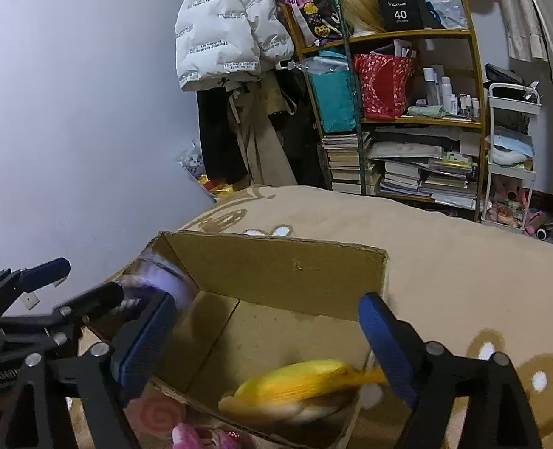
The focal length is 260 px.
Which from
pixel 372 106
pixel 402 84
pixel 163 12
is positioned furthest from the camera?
pixel 163 12

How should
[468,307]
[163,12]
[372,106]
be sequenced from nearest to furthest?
[468,307] < [372,106] < [163,12]

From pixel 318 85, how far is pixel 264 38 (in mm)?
271

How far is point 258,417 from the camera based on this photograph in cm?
13.9

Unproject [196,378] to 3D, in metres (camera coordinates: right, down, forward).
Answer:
(-0.085, 0.167, 0.239)

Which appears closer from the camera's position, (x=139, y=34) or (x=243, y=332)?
(x=243, y=332)

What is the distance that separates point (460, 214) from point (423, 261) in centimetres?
80.9

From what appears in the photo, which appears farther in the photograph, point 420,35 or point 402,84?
point 402,84

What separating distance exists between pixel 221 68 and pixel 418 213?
2.391 ft

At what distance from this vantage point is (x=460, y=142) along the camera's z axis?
787 millimetres

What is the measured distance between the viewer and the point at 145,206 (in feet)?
3.835

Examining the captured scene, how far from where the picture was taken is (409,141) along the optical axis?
35.86 inches

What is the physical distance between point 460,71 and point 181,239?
1.130m

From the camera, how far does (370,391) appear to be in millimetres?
190

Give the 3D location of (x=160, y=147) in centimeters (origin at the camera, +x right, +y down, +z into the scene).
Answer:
(-56.2, -37.7, 115.2)

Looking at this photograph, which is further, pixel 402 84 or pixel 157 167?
pixel 157 167

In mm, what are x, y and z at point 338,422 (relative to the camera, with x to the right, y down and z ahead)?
(54, 167, 171)

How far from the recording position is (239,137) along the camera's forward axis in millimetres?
1105

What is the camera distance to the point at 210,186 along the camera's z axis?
1223 millimetres

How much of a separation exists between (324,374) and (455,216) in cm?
102.6

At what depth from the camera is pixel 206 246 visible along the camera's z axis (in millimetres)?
267

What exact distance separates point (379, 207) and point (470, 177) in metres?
0.687

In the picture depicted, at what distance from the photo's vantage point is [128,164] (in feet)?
3.490
